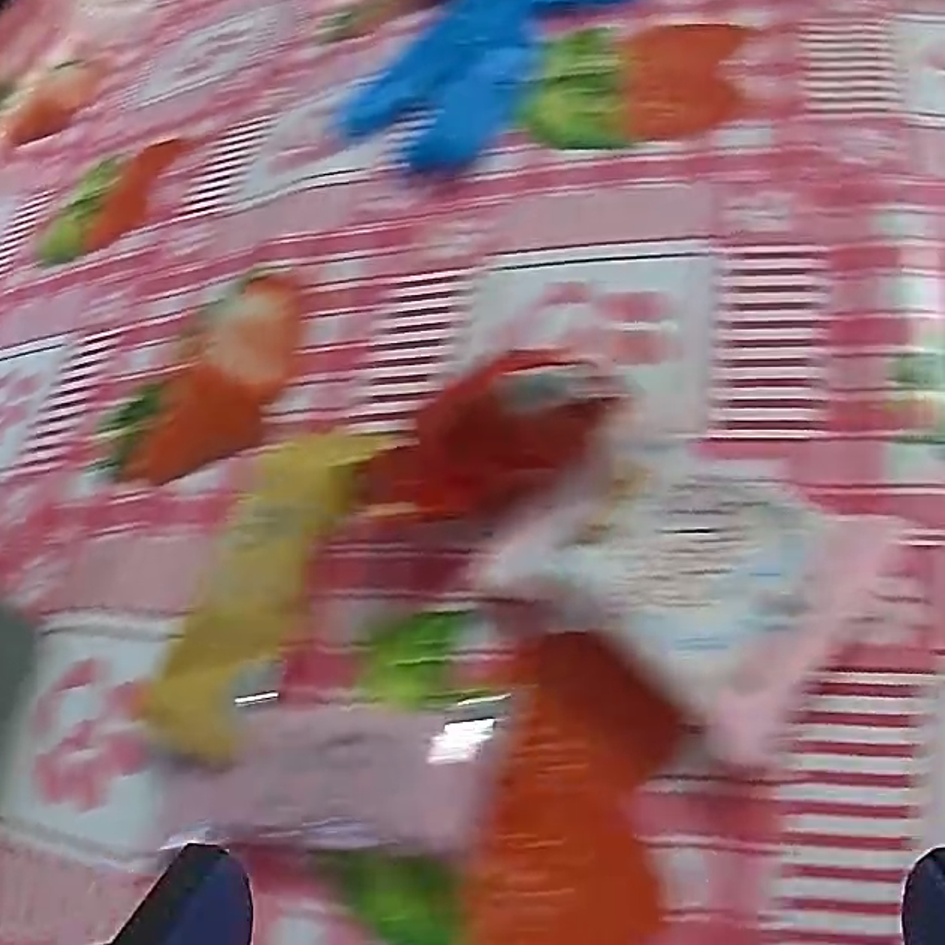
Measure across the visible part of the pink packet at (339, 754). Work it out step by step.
Real size ≈ 3.2 cm
Opposite edges: (339, 703), (339, 848)
Size in pixels = 848 − 703 = 145 px
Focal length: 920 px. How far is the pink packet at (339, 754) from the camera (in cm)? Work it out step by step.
Depth = focal length × real size ÷ size in pixels = 920 × 3.2 ÷ 145 = 20.3 cm
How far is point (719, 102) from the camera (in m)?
0.268
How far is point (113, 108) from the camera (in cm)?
41.8
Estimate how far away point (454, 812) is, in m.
0.181
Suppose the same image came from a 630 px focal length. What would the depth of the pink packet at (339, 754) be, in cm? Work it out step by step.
Depth = focal length × real size ÷ size in pixels = 630 × 3.2 ÷ 145 = 13.9 cm
